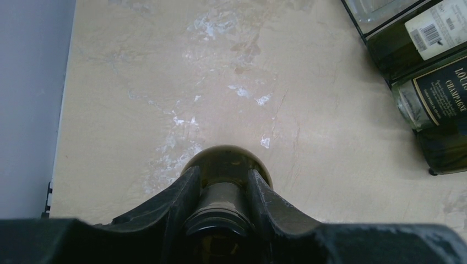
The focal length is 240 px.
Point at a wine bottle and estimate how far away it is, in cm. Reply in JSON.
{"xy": [443, 138], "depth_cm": 33.6}
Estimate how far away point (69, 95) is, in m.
0.39
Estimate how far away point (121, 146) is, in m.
0.39
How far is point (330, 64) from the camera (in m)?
0.40
